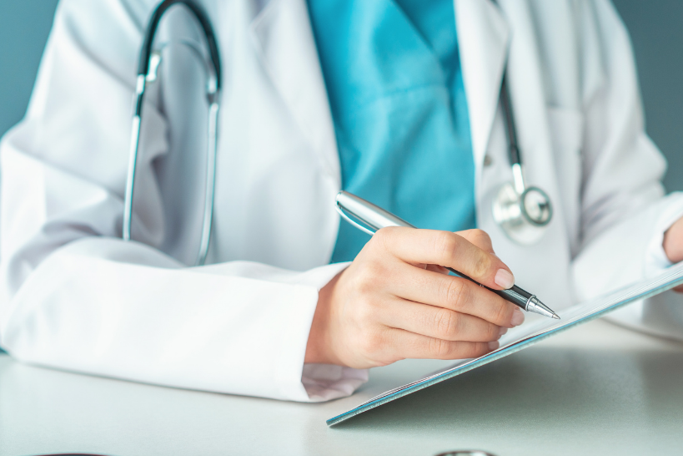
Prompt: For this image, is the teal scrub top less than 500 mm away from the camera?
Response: no

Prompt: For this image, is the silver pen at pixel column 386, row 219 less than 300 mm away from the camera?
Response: no

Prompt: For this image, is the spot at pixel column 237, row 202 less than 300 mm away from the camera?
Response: no

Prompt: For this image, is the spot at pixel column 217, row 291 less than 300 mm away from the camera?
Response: no

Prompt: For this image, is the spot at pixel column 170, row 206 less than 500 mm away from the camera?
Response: no

